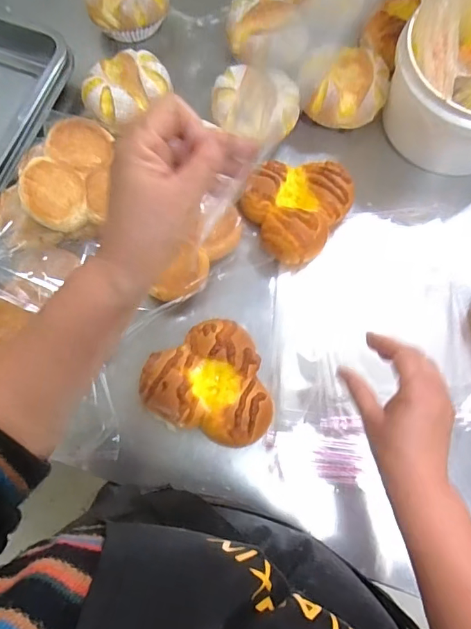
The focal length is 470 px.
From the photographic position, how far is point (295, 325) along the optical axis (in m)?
0.595

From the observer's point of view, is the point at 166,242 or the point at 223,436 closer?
the point at 166,242

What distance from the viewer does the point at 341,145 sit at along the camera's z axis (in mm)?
720

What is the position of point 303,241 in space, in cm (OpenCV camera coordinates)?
(8.4, -9.0, 59.2)

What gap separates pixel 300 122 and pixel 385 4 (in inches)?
8.68

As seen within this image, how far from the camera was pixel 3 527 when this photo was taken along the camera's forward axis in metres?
0.292

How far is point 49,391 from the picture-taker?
300 mm

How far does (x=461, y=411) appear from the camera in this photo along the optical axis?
554mm

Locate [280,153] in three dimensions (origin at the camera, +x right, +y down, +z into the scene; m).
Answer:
(0.060, -0.222, 0.662)

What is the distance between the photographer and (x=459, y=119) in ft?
1.868

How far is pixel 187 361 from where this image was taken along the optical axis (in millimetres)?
524

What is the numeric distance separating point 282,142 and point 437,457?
0.460 metres

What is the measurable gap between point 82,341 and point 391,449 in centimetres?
25.7

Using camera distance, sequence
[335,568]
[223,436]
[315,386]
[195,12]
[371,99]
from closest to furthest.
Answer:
[335,568] → [223,436] → [315,386] → [371,99] → [195,12]

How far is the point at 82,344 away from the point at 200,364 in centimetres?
24.0

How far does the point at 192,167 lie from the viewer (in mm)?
297

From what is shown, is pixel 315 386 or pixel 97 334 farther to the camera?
pixel 315 386

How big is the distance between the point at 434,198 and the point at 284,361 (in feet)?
1.249

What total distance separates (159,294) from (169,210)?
27.8cm

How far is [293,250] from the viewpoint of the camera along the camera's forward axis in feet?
1.923

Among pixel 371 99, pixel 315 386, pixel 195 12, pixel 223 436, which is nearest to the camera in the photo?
pixel 223 436

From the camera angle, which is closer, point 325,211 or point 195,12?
point 325,211

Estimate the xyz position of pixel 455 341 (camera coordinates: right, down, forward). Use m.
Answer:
(0.269, 0.034, 0.585)
